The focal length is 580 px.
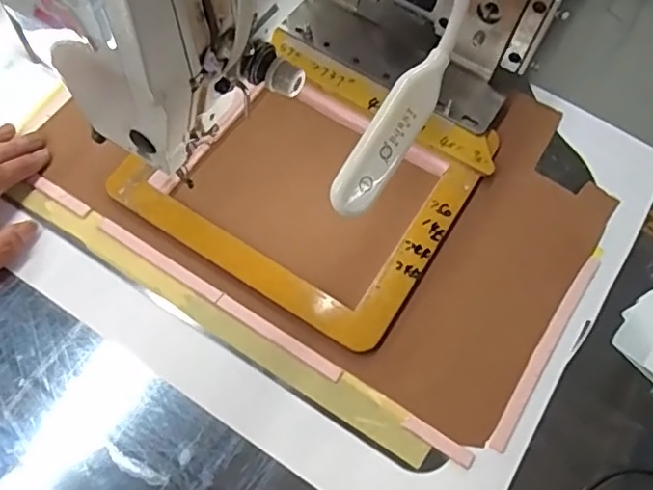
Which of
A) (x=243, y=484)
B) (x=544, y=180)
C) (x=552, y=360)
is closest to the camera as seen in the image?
(x=243, y=484)

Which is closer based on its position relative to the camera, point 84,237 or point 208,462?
point 208,462

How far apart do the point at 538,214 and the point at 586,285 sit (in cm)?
6.4

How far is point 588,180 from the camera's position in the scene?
47.7 cm

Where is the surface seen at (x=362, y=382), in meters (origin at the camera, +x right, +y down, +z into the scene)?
(0.024, 0.093, 0.397)

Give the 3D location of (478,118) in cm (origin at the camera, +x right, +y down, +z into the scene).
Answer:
(12.4, -10.3, 47.8)

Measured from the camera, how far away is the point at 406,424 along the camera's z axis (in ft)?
1.271

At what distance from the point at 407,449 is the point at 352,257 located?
137mm

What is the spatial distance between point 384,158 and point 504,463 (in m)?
0.214

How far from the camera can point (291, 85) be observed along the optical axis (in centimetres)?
32.3

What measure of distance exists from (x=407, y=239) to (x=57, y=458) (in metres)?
0.279

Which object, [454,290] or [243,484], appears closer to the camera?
[243,484]

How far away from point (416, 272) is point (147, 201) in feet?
0.686

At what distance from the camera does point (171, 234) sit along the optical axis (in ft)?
1.425

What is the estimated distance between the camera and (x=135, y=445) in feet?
1.230

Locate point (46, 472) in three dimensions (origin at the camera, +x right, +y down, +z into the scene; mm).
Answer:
(-176, 143, 366)

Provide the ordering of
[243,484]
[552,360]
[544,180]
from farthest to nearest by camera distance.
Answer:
[544,180] > [552,360] > [243,484]

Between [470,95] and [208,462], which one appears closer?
[208,462]

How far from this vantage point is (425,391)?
1.306 feet

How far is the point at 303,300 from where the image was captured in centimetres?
41.5

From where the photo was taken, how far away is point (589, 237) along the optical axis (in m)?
0.454

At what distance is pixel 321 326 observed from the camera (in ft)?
1.347

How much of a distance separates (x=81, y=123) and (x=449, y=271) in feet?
1.034
